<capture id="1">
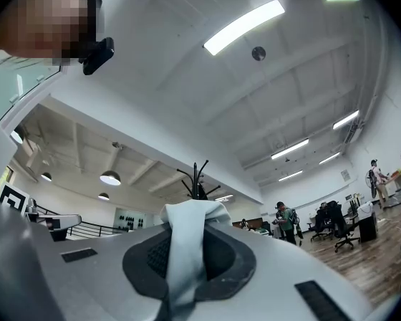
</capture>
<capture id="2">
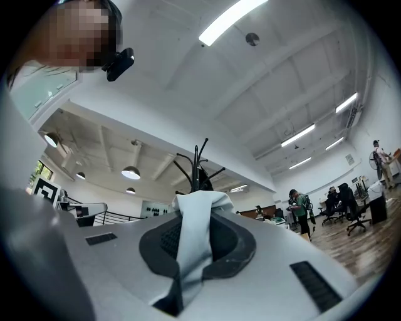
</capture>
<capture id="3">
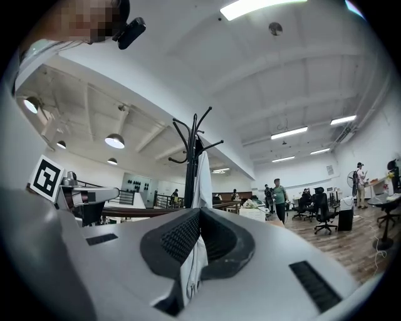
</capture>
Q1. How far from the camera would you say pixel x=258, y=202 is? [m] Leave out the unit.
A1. 0.99

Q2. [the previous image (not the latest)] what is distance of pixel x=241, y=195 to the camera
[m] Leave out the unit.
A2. 5.94

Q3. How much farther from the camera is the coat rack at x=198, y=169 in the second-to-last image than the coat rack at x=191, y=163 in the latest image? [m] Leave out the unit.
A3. 0.16

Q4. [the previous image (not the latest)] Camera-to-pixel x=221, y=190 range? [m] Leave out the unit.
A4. 6.46

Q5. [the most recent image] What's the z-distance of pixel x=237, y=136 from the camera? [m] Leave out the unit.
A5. 3.63

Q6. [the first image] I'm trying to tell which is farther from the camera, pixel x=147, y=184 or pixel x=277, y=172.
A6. pixel x=147, y=184

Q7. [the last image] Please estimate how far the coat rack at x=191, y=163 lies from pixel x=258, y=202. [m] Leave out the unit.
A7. 1.00

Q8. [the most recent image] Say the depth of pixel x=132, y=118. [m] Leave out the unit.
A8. 3.05

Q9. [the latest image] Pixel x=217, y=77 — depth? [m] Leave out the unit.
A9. 1.89

